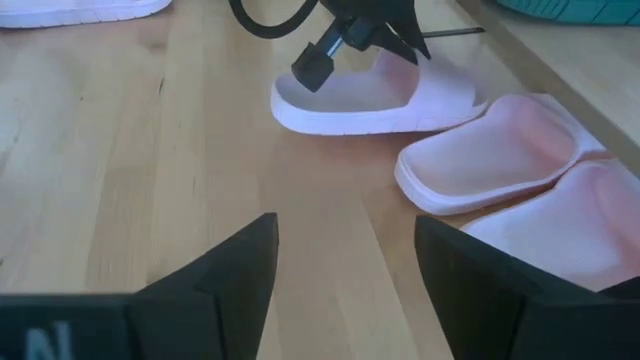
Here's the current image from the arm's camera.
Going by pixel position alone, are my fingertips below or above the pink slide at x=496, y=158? below
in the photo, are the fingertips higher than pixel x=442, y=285 yes
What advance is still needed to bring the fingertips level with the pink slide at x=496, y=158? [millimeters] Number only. 209
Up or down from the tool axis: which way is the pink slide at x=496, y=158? down
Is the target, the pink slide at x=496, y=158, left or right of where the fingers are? right
